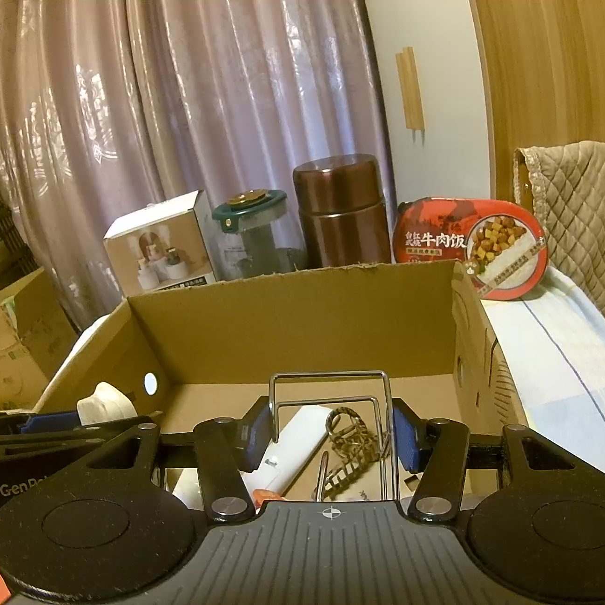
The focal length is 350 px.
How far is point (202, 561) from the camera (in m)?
0.042
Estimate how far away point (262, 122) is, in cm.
109.3
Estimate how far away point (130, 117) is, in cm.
102.6
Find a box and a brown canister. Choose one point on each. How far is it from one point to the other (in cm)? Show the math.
Box: pixel (157, 246), depth ≈ 38.8 cm
Brown canister: pixel (338, 190), depth ≈ 38.5 cm
Difference in the image plane ≈ 23.2 cm
Depth difference = 38.8 - 38.5 = 0.3 cm
Total distance = √(difference in the image plane² + depth difference²) = √(23.2² + 0.3²) = 23.2 cm
